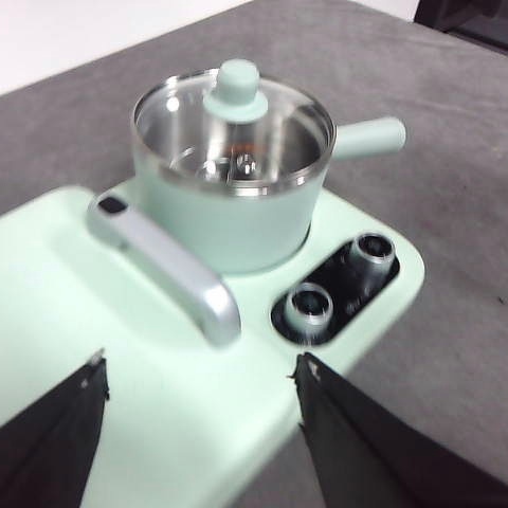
Question: Would you mind estimating how wide the mint-green knob seen at [235, 100] is?
(A) 4 centimetres
(B) 2 centimetres
Answer: (A)

Question: How far is the mint-green knob seen at [235, 100] from me, looking through this camera?
(A) 75 centimetres
(B) 16 centimetres
(C) 35 centimetres
Answer: (C)

Question: How far apart are the pot seen at [252, 191] and the mint-green knob seen at [235, 100] in real space, point to point?
(A) 4 centimetres
(B) 7 centimetres
Answer: (B)

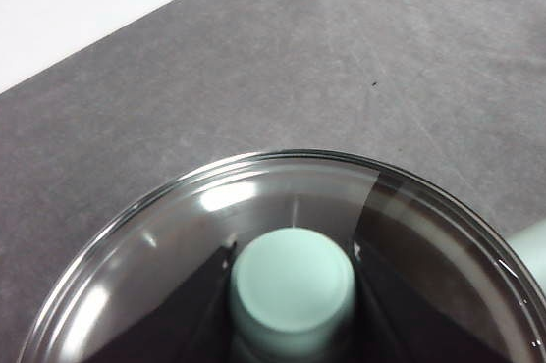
Question: How far is the mint-green knob from me, looking through this camera?
(A) 20 centimetres
(B) 14 centimetres
(C) 10 centimetres
(D) 28 centimetres
Answer: (C)

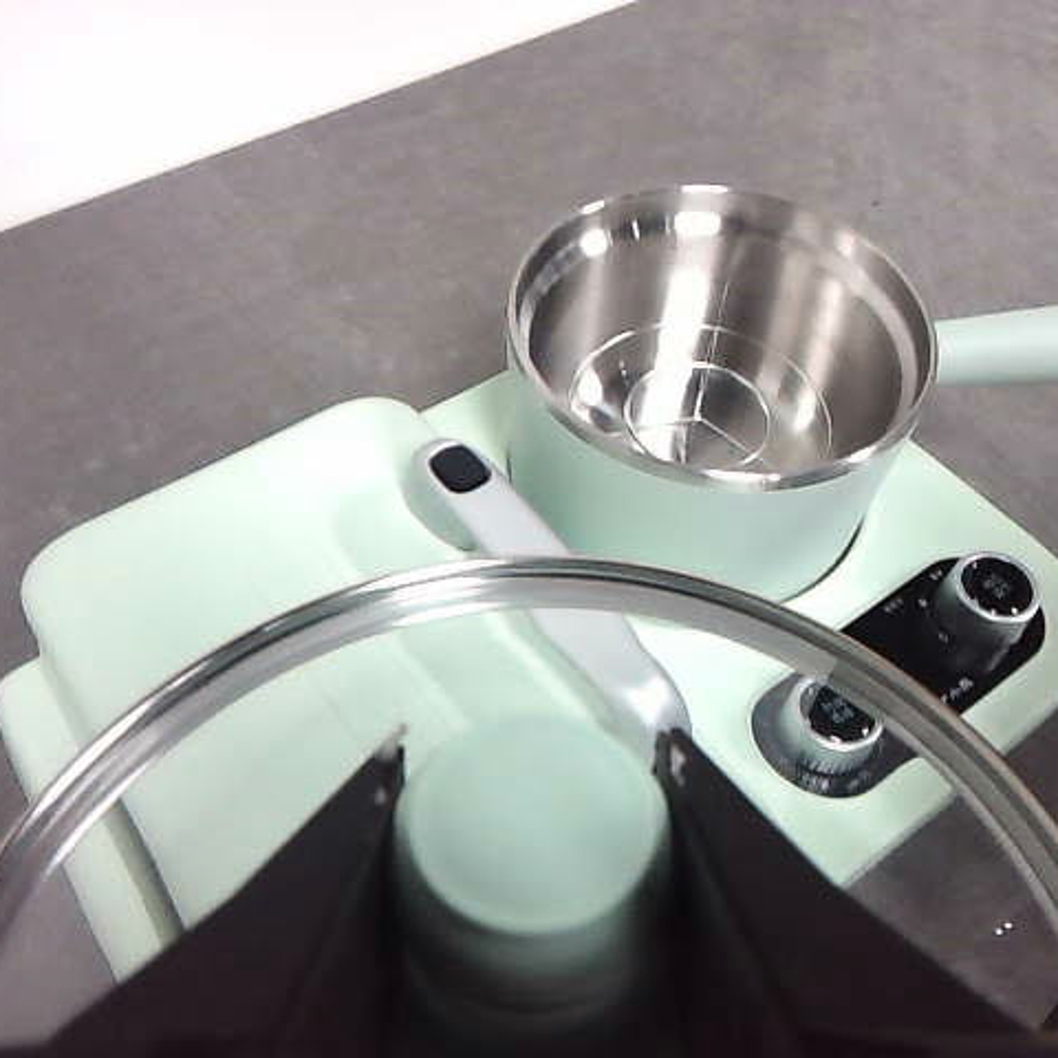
Question: How far is the pot seen at [728, 362] from me, looking through this camera?
(A) 44 centimetres
(B) 23 centimetres
Answer: (A)

